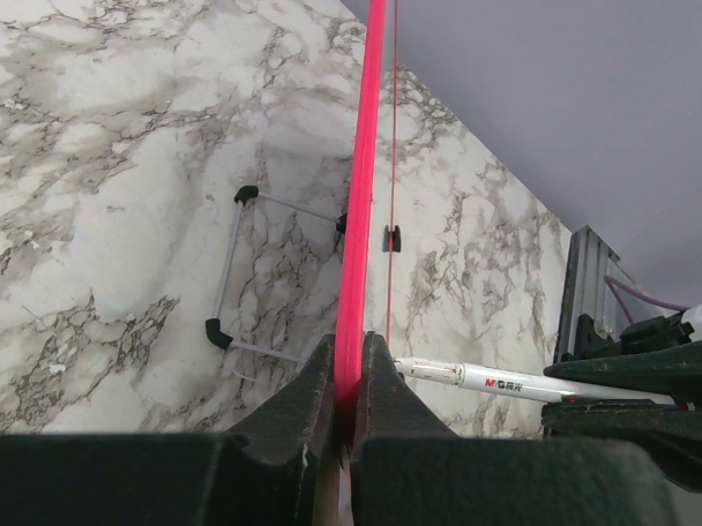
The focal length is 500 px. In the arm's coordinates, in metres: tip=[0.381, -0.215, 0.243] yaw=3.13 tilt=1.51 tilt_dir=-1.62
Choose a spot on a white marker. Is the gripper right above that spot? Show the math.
White marker: pixel (534, 387)
Going straight down, the gripper lands at: (160, 498)
Gap right in the picture ≈ 0.085 m
Gap up in the picture ≈ 0.009 m
Picture right, in the arm's axes = (cos(yaw), sin(yaw)) = (cos(3.13), sin(3.13)) = (-1.000, 0.012)
Picture up, in the arm's axes = (-sin(yaw), cos(yaw)) = (-0.012, -1.000)
Move = gap right × picture right + gap up × picture up = 0.085 × (-1.000, 0.012) + 0.009 × (-0.012, -1.000) = (-0.085, -0.008) m
Target = tip + move = (0.381, -0.215) + (-0.085, -0.008) = (0.296, -0.223) m
Distance to move = √((-0.085)² + (-0.008)²) = 0.085 m
Lined up (within 0.02 m)? 0.085 ≥ 0.02, so no
